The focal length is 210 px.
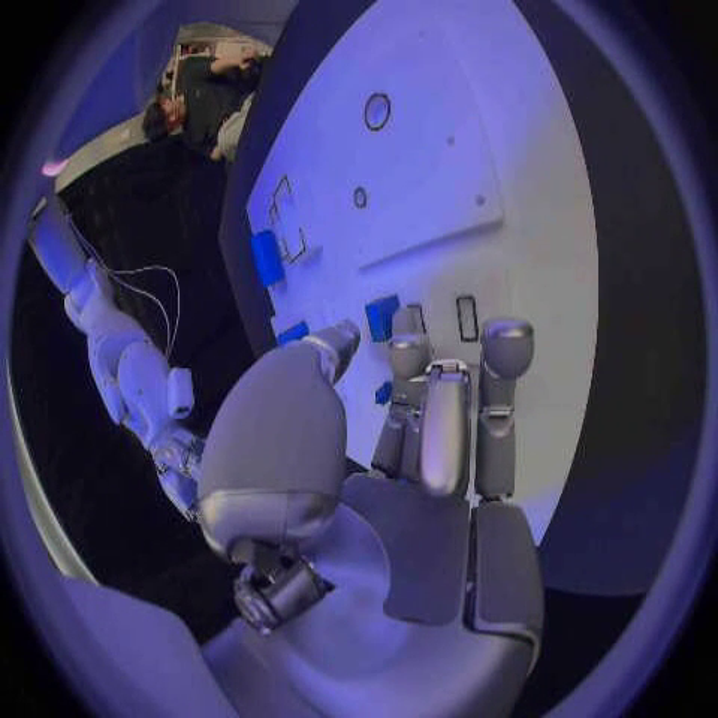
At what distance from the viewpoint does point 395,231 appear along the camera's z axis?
121 millimetres

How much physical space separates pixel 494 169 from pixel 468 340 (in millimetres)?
81

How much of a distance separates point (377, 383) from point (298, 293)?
137 mm

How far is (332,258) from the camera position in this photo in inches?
6.98

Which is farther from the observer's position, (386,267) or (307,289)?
(307,289)

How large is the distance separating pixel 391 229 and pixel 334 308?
0.098 metres

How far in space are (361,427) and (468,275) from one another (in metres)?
0.203

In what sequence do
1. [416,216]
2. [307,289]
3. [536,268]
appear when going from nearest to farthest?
1. [536,268]
2. [416,216]
3. [307,289]

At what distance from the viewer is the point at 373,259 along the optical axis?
0.143 metres

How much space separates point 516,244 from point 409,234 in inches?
2.54

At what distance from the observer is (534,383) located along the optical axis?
0.098 meters

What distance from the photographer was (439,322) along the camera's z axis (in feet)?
0.413

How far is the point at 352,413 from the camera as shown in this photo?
0.264 metres

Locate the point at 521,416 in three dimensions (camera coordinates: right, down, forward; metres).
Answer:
(0.108, 0.031, 0.110)

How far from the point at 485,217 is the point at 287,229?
0.181 meters

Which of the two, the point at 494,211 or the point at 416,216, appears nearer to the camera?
the point at 494,211

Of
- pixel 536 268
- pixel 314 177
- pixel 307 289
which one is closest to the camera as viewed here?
pixel 536 268

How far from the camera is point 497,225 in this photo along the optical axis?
0.277ft

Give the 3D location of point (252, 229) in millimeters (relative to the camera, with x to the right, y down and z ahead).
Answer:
(-183, -171, 276)

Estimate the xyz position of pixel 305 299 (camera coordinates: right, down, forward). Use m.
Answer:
(-0.070, -0.058, 0.236)

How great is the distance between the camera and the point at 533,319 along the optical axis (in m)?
0.088

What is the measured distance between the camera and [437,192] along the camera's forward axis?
9.4 cm

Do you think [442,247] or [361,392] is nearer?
[442,247]
